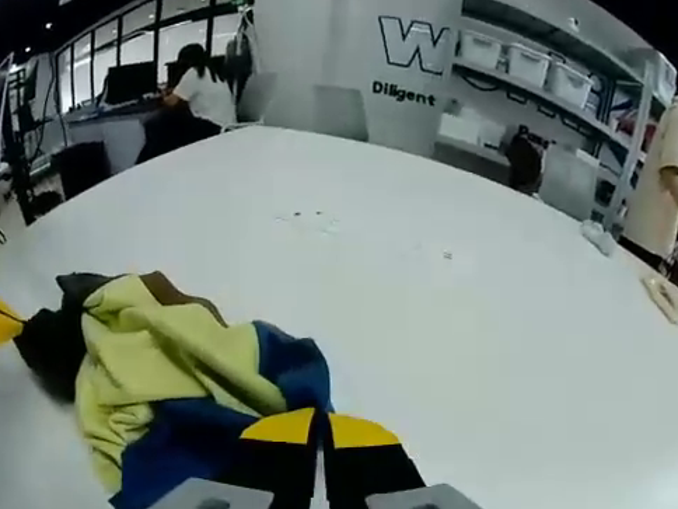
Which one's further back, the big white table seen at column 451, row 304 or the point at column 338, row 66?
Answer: point at column 338, row 66
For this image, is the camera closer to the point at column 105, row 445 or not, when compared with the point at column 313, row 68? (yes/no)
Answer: yes
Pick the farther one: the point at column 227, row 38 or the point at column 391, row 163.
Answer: point at column 227, row 38
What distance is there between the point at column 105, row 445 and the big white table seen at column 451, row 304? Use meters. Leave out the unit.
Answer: 0.35
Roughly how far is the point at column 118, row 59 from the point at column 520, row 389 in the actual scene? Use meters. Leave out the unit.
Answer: 5.47
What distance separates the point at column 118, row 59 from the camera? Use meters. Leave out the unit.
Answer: 2.87
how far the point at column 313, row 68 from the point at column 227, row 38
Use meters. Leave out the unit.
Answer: 1.66
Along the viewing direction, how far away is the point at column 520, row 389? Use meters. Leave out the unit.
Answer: 0.23
